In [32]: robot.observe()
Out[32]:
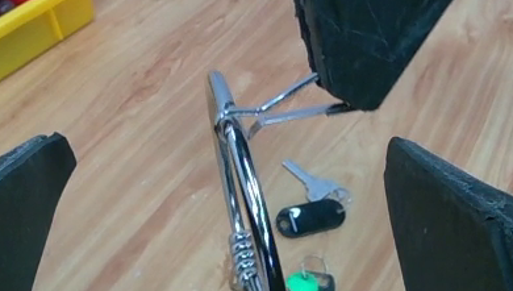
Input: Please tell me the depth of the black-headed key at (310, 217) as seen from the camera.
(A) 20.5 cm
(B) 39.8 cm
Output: (B) 39.8 cm
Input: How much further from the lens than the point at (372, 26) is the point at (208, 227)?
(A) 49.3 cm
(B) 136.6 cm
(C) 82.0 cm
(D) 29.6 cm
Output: (D) 29.6 cm
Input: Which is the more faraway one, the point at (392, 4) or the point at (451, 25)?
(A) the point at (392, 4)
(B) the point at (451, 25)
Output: (B) the point at (451, 25)
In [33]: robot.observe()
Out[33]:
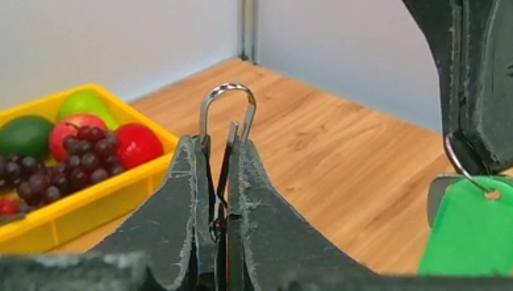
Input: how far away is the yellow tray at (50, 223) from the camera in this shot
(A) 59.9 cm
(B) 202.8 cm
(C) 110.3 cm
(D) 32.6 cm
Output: (A) 59.9 cm
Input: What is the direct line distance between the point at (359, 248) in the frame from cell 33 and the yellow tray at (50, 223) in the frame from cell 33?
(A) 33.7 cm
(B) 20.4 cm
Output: (A) 33.7 cm
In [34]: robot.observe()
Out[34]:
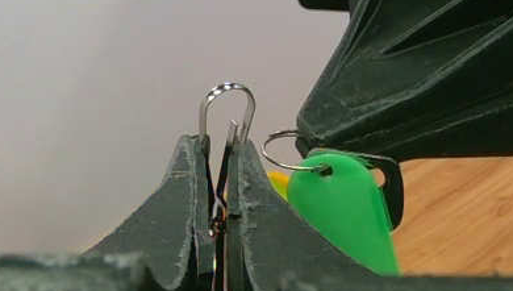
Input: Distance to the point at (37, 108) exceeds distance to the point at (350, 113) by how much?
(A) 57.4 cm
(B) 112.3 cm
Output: (A) 57.4 cm
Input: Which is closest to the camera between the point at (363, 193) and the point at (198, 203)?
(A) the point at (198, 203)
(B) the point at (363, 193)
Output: (A) the point at (198, 203)
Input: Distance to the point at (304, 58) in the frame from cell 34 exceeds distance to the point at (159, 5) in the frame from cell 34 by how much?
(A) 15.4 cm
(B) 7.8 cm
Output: (A) 15.4 cm
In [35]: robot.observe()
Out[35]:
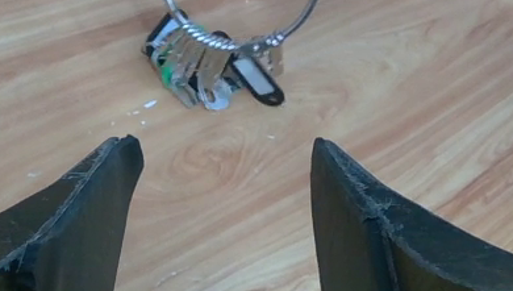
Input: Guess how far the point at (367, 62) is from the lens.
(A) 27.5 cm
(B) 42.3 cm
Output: (B) 42.3 cm
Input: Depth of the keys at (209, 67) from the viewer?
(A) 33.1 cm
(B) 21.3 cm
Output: (A) 33.1 cm
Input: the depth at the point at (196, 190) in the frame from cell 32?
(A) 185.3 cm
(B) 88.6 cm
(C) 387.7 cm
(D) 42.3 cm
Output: (D) 42.3 cm
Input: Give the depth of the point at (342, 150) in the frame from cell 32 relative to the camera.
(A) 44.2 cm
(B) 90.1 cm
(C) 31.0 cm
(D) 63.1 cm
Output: (A) 44.2 cm
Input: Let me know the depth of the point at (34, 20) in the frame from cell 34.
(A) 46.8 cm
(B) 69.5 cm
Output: (B) 69.5 cm
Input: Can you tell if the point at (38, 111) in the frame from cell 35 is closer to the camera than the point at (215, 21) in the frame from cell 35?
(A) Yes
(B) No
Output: (A) Yes
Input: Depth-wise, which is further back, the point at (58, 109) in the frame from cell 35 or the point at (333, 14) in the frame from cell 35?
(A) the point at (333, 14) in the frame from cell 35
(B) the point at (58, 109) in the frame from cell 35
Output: (A) the point at (333, 14) in the frame from cell 35
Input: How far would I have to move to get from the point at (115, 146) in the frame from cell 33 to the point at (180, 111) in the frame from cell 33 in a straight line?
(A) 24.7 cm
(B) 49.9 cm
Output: (A) 24.7 cm
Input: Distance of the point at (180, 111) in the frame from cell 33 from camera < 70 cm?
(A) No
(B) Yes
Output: (A) No
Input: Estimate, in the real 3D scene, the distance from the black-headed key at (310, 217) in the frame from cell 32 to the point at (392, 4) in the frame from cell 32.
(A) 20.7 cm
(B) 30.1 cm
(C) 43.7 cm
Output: (B) 30.1 cm
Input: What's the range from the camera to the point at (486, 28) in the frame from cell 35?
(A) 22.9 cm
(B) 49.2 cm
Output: (B) 49.2 cm
